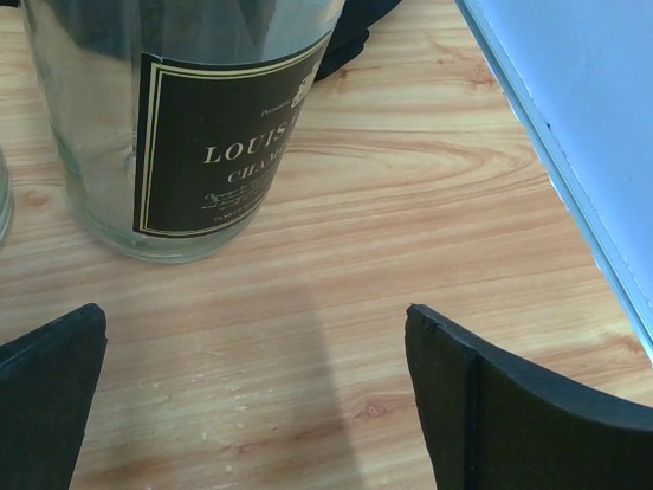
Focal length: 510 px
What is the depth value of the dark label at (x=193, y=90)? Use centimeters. 11.4
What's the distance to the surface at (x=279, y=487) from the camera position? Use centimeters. 17.8
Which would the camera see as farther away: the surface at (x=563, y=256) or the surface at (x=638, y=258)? surface at (x=638, y=258)
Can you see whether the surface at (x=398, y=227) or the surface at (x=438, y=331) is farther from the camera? surface at (x=398, y=227)
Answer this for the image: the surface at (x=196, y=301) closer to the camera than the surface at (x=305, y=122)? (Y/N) Y
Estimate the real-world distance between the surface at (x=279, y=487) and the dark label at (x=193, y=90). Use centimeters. 13.7
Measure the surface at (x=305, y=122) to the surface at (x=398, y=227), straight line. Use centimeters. 7.2
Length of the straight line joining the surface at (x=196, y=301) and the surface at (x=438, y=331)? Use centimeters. 10.8
